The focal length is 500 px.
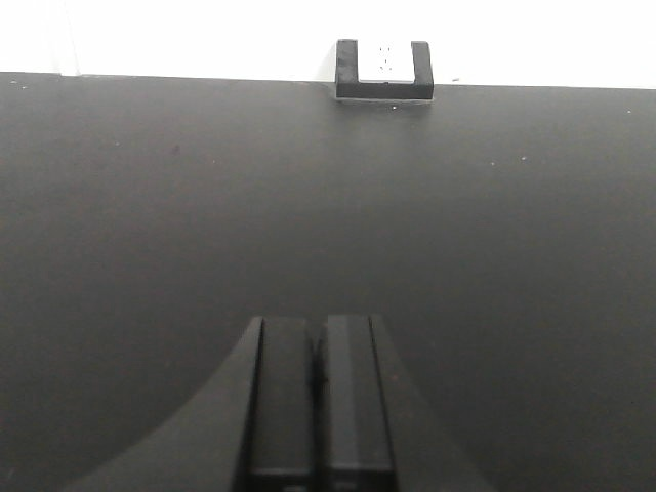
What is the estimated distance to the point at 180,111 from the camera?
701mm

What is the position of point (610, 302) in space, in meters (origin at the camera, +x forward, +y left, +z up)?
(0.368, -0.215, -0.057)

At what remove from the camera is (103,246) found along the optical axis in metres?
0.416

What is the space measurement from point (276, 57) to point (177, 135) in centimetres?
27.2

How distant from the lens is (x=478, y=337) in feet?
1.097

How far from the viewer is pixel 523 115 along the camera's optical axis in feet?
2.342

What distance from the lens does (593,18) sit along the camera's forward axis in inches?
30.59

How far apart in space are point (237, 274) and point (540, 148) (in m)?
0.426

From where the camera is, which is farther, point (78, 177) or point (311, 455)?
point (78, 177)

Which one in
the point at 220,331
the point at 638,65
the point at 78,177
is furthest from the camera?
the point at 638,65

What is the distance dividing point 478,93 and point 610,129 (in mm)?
197

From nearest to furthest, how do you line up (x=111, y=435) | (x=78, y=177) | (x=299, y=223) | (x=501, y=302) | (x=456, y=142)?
(x=111, y=435)
(x=501, y=302)
(x=299, y=223)
(x=78, y=177)
(x=456, y=142)

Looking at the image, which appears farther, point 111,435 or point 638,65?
point 638,65

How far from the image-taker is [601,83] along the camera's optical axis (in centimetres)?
83.3

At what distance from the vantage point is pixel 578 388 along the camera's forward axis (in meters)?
0.300

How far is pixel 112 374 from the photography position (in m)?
0.301

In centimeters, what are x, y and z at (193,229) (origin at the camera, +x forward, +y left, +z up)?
(44.1, 10.6, -0.4)

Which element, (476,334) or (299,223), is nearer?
(476,334)

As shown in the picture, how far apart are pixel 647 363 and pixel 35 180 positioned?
54.4cm

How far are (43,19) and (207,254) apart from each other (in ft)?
1.962

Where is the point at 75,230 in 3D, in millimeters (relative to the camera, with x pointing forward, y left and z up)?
(437, 205, -5)

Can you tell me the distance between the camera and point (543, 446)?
26.7cm

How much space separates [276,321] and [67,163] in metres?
0.517
